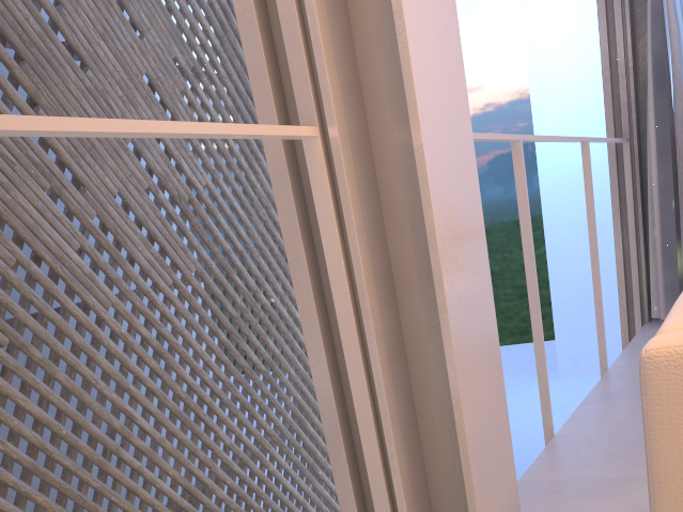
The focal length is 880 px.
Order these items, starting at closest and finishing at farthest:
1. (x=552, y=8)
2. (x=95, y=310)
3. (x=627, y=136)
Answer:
(x=627, y=136) → (x=95, y=310) → (x=552, y=8)

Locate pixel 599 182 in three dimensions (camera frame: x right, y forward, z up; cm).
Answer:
(238, 871, 66)

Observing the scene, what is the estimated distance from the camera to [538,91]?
350 inches

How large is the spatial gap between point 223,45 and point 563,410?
4563 mm

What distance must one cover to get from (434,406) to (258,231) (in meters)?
3.55

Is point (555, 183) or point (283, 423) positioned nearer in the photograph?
point (283, 423)

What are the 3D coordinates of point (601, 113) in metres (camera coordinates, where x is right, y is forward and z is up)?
(2.33, 8.66, 1.21)

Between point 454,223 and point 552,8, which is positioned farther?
point 552,8

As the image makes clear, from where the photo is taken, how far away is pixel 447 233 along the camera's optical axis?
0.89 m

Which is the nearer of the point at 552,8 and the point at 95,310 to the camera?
the point at 95,310

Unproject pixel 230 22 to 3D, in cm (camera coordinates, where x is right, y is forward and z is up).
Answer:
(-46, 449, 93)

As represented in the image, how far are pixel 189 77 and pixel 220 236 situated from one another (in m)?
0.59

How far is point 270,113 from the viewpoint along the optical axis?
916 mm

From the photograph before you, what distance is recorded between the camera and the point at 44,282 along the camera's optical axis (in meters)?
2.83

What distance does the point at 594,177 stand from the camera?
8728mm

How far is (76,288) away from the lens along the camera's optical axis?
2962 millimetres

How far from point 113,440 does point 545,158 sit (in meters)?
6.70

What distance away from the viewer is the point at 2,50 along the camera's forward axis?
293 cm

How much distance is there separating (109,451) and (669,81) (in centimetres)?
200

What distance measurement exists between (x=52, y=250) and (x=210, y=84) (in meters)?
1.42

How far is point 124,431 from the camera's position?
2.99 metres

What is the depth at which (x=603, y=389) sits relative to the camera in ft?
5.98

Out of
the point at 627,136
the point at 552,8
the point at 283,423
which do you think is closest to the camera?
the point at 627,136
